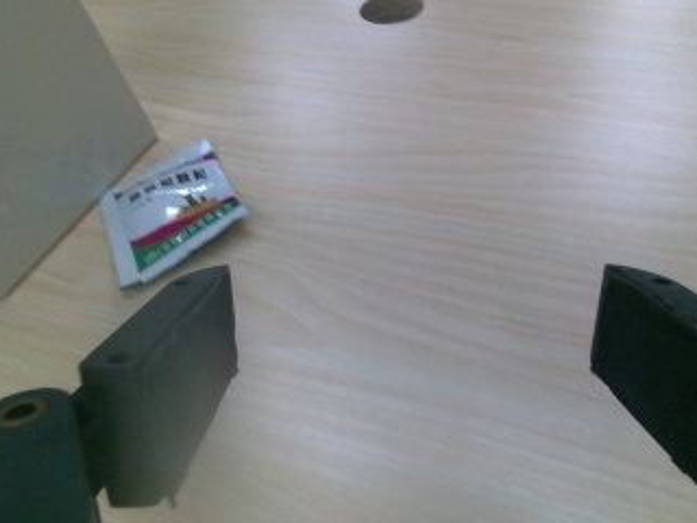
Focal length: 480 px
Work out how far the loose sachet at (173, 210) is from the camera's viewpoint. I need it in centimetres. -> 25.0 centimetres
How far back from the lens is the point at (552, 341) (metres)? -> 0.186 metres
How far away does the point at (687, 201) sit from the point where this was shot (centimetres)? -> 21.5 centimetres
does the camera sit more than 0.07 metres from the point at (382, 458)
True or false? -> true
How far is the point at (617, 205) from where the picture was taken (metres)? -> 0.220 metres
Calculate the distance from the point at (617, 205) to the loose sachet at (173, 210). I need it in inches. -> 8.7 inches
